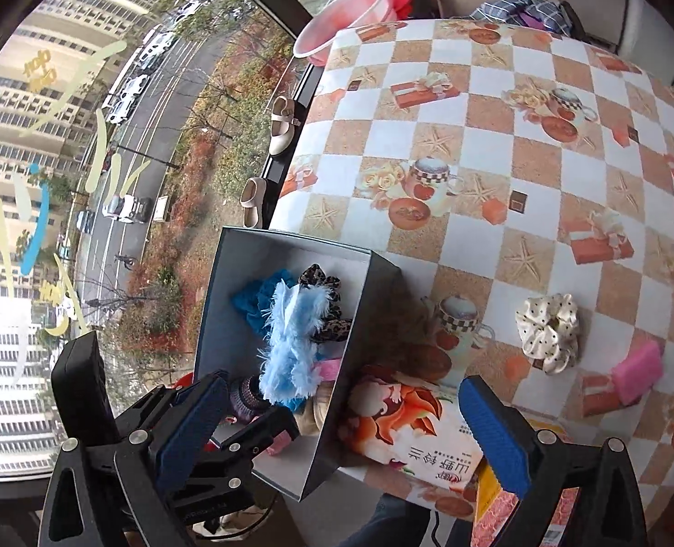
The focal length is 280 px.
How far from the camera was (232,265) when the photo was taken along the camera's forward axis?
0.36 m

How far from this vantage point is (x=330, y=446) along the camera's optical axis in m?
0.27

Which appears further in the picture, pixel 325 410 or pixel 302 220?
pixel 302 220

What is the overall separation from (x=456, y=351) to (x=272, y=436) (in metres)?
0.22

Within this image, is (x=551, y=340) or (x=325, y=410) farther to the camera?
(x=325, y=410)

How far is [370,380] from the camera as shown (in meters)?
0.26

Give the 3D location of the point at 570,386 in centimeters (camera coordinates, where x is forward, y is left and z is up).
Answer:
(21.0, -25.6, -11.8)

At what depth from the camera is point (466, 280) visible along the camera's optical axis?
0.940 feet

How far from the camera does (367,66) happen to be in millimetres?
380

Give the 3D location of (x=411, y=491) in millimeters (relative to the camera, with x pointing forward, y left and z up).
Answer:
(270, -94, -275)

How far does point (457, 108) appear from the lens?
1.012 ft

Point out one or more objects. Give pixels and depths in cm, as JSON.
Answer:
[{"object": "white polka-dot scrunchie", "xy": [548, 333], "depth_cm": 19.9}]

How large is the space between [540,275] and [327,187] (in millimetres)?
295

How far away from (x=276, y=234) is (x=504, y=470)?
28.5 centimetres

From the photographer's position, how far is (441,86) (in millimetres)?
321

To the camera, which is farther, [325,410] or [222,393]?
[325,410]

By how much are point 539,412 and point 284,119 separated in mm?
1009

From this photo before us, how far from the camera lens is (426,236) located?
313 mm
